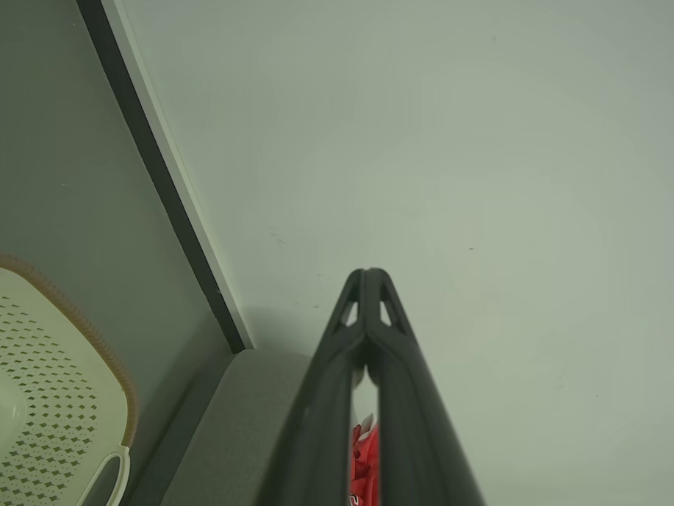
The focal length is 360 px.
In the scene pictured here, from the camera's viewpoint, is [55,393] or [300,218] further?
[300,218]

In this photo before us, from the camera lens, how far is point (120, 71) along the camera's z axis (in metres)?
0.557

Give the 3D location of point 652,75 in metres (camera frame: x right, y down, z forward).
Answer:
(0.451, -0.257, 0.467)

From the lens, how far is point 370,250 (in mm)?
684

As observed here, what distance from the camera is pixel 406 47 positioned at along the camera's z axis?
50.3 cm

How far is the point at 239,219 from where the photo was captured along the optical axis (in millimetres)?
680

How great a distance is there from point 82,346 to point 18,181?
23.3cm

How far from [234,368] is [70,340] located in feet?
1.371

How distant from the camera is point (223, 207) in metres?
0.668

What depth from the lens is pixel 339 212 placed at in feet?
2.130

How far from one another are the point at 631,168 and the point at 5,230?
0.873 meters

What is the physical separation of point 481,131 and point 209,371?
28.82 inches

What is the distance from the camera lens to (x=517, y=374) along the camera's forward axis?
74.8 centimetres

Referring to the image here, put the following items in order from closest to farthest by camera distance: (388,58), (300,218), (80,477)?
(80,477), (388,58), (300,218)

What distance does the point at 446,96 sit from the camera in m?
0.530

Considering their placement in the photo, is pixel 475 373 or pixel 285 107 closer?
pixel 285 107

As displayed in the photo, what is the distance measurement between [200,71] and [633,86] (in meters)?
0.638

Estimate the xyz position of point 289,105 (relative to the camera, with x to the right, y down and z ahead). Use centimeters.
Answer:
(-7.1, -22.8, 56.4)

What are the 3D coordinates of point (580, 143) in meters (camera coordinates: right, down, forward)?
(0.385, -0.174, 0.532)

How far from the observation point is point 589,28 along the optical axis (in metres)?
0.456

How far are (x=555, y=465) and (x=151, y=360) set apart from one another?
0.990m

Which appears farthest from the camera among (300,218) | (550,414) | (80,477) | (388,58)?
(550,414)
